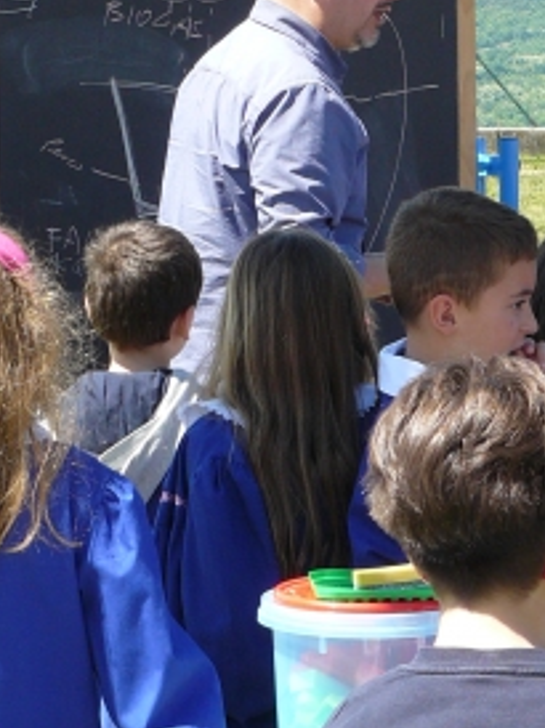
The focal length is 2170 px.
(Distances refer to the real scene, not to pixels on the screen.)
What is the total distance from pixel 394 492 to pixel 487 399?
0.47ft

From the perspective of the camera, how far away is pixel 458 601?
233 centimetres

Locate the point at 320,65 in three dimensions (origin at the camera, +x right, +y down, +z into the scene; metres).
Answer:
(0.10, -0.63, 4.58)

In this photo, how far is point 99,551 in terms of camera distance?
115 inches

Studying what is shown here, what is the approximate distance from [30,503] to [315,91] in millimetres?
1728

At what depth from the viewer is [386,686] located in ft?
7.37

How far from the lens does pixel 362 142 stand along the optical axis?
4.54 m

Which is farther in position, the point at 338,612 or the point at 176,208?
the point at 176,208

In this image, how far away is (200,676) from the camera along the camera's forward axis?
2.91m

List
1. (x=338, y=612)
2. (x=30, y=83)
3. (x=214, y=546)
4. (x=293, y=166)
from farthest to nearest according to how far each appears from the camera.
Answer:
(x=30, y=83) > (x=293, y=166) > (x=214, y=546) > (x=338, y=612)

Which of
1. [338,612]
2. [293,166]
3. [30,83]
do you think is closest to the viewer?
[338,612]

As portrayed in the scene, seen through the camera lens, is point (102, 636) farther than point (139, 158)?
No

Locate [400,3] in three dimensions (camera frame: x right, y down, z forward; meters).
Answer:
(0.43, -1.21, 7.28)

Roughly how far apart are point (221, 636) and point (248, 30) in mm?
1693

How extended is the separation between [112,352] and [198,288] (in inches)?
8.7

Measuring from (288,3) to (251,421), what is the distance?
1.51m

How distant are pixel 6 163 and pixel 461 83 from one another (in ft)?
5.47

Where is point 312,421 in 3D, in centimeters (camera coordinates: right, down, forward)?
(6, 9, 339)

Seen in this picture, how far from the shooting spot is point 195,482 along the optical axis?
3384 millimetres

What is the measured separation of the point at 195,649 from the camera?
2934mm

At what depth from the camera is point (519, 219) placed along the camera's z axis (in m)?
3.79

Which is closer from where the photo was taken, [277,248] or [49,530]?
[49,530]

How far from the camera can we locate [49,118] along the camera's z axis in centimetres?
670
